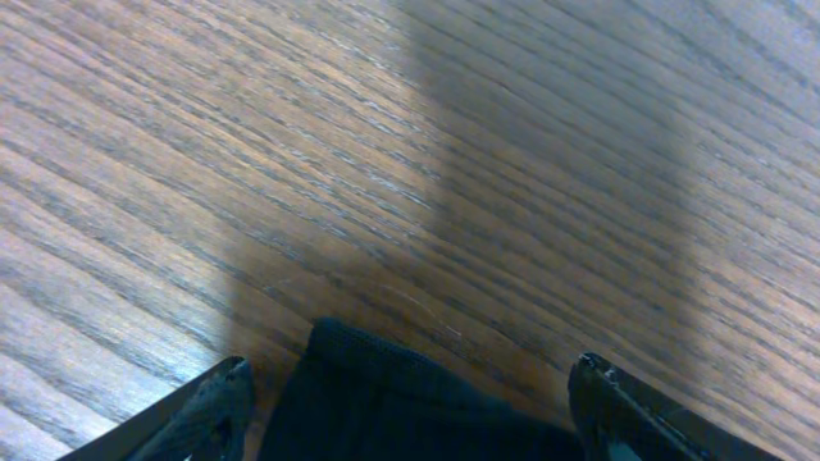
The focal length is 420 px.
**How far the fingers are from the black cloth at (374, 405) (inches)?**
About 0.5in straight-line.

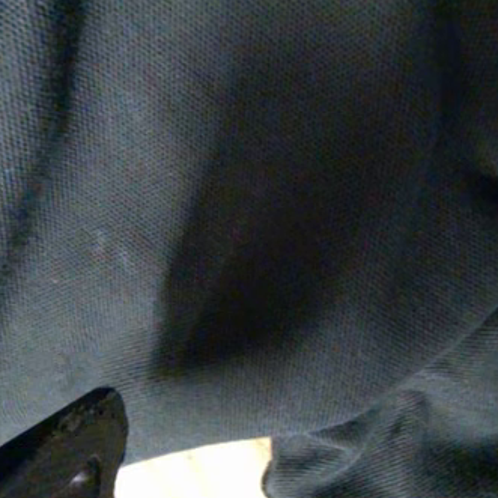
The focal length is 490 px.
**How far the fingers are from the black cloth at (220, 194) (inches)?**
About 1.8in straight-line.

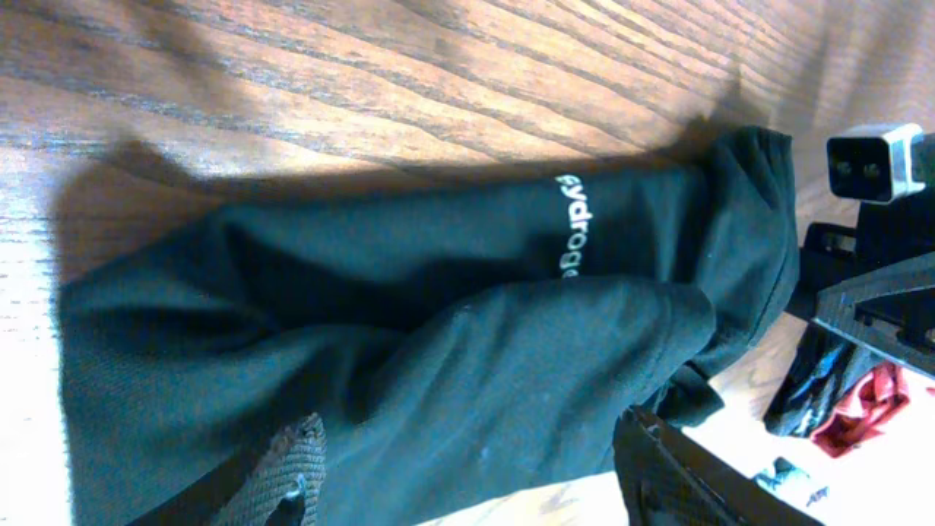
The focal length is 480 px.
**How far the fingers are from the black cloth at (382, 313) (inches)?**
About 3.3in straight-line.

